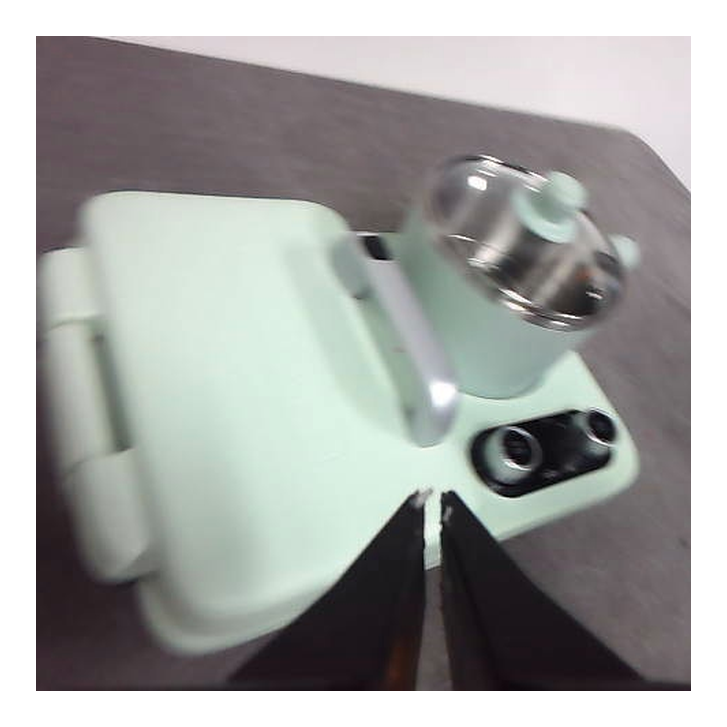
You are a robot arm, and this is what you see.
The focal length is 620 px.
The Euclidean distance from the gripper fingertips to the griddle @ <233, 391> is 21.7 cm.
